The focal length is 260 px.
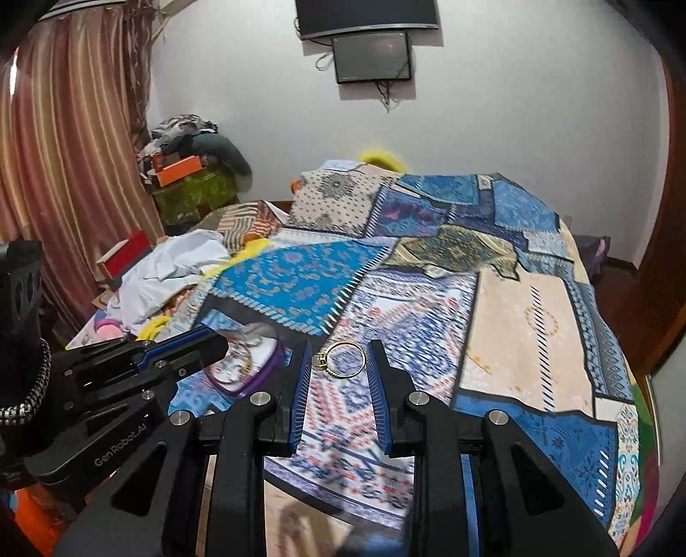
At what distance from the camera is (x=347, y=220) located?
2.058 ft

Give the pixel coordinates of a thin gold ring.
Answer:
(343, 360)

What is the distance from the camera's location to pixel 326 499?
0.128 m

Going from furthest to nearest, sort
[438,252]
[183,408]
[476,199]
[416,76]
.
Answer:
[416,76] > [476,199] > [438,252] > [183,408]

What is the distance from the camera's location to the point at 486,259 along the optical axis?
1.354 feet

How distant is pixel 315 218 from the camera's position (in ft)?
2.148

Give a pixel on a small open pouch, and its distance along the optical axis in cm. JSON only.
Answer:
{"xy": [245, 363], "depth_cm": 26.7}

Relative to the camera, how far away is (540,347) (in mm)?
229

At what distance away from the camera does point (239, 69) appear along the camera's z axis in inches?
46.69

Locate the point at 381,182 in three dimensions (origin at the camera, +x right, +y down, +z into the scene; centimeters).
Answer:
(13.0, -27.9, 68.9)

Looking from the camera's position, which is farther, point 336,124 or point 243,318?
point 336,124

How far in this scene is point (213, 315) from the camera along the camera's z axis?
13.86 inches

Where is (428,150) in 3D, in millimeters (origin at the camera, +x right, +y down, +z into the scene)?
(516, -729, 1251)

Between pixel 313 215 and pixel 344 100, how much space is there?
0.999 m

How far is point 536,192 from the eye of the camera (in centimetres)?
114.0

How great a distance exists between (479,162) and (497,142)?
0.526 feet

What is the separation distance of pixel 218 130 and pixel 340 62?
984 millimetres

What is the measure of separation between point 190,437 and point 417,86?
151.5 cm

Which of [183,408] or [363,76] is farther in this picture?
[363,76]
